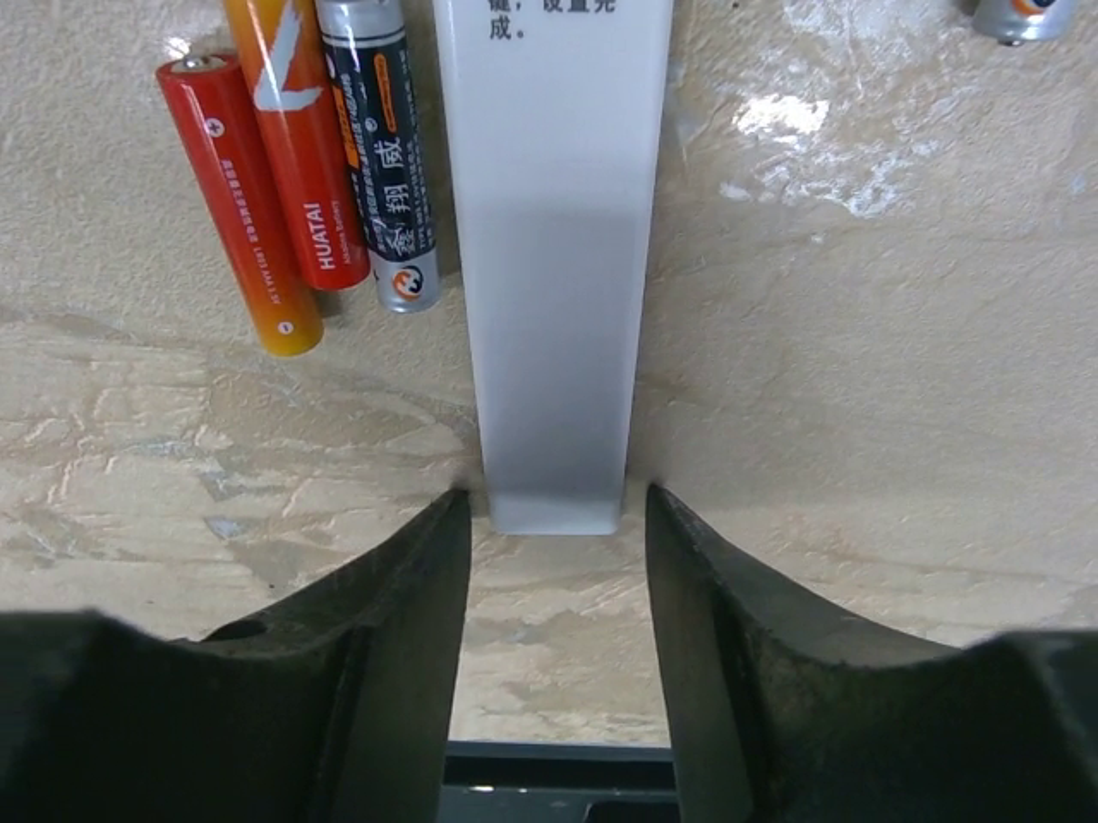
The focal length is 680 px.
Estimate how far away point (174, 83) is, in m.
0.081
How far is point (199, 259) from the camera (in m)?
0.108
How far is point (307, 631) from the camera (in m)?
0.072
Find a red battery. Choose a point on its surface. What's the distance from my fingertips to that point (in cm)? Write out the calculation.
Where the fingertips would meet: pixel (556, 503), depth ≈ 14.9 cm
Red battery: pixel (203, 90), depth ≈ 8.1 cm
Forward = object depth − fingertip depth = 8.1 − 14.9 = -6.8 cm
Right of the fingertips ≈ -4.2 cm
Down from the fingertips ≈ -5.8 cm
Total distance = √(forward² + right² + down²) = √((-6.8)² + (-4.2)² + (-5.8)²) = 9.9 cm
